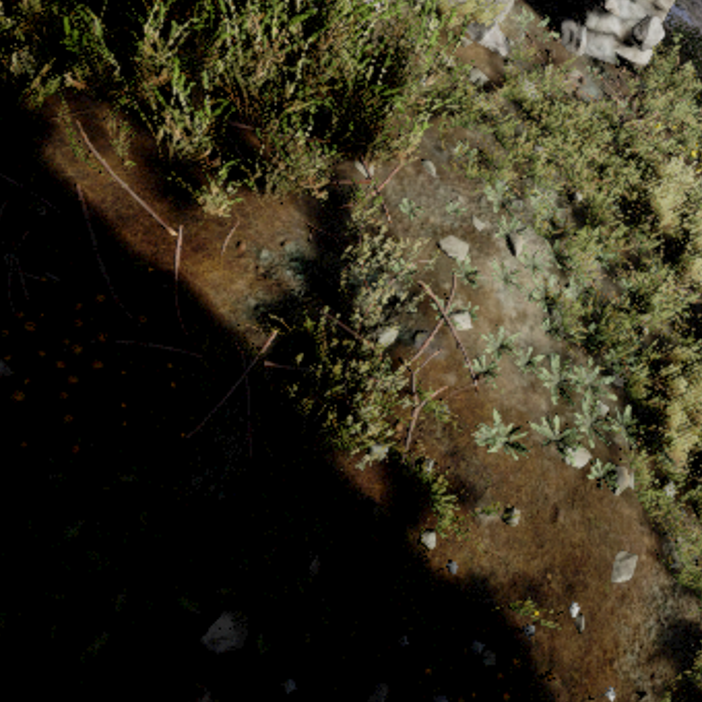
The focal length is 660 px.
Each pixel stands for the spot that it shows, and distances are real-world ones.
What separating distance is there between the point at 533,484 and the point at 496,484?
179mm

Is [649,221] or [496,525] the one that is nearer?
[496,525]

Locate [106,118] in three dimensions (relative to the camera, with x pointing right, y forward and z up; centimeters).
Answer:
(-95, 276, 92)

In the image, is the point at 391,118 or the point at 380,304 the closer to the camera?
the point at 380,304

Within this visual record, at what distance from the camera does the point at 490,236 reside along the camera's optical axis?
10.8ft

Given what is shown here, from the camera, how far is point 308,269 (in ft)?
9.23

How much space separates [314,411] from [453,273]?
976mm

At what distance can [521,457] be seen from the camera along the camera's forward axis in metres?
2.73

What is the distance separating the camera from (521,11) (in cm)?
452

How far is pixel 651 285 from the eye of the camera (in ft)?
11.5

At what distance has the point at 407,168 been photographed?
3.30 meters

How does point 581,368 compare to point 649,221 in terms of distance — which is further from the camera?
point 649,221

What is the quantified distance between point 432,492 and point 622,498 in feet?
3.22

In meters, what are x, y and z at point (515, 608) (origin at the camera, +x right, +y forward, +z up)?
(0.61, 2.38, -0.94)

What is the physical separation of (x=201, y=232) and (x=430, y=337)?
1028 millimetres

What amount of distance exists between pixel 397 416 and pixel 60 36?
81.5 inches

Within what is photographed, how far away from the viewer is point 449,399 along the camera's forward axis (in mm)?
2734

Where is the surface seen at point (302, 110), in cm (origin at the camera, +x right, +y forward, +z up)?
(-20, 292, 105)

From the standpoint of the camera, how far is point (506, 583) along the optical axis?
2448 millimetres

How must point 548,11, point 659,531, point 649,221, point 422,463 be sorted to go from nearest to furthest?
1. point 422,463
2. point 659,531
3. point 649,221
4. point 548,11

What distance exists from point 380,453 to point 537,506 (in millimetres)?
717

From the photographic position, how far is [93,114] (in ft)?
9.33

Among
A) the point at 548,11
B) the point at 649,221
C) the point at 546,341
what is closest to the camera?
the point at 546,341
